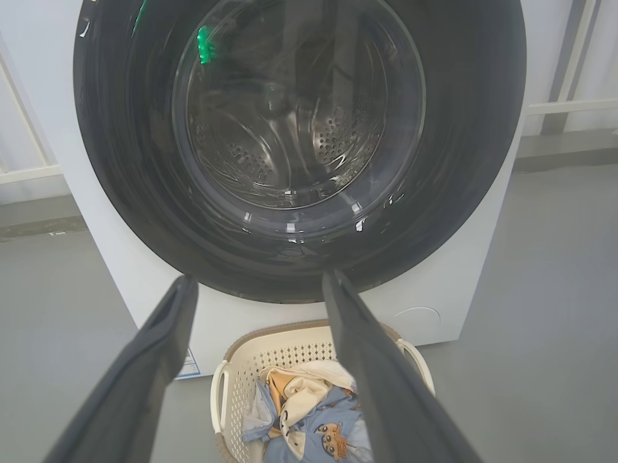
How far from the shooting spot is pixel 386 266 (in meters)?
0.442

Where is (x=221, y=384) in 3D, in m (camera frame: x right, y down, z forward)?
(-0.129, 0.227, 0.459)

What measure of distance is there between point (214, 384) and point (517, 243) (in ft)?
2.816

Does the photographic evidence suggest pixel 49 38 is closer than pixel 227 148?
Yes

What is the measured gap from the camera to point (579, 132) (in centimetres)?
145.4

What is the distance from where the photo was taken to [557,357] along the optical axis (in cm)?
60.6

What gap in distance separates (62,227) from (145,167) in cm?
95.9

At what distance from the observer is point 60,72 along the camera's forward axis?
0.294 m

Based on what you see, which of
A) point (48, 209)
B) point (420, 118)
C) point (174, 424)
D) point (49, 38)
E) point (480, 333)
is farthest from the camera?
point (48, 209)

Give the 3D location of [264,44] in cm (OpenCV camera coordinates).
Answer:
(-4.8, -20.7, 34.2)

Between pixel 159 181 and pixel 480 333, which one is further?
pixel 480 333

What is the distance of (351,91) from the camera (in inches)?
15.68

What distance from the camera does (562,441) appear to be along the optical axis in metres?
0.485

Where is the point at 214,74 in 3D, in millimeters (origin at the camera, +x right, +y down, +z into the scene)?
(-106, -177, 345)

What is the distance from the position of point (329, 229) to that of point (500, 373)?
41.3 centimetres

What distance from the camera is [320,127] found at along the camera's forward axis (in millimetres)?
422

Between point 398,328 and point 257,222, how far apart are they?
32.2 centimetres

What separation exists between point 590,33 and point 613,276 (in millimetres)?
1000

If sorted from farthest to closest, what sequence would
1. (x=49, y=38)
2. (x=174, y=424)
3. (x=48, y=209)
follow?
(x=48, y=209) → (x=174, y=424) → (x=49, y=38)

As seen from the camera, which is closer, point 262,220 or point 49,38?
point 49,38

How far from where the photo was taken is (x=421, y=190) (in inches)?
16.32

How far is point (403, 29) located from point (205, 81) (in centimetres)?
21.6

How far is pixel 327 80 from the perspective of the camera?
1.270ft
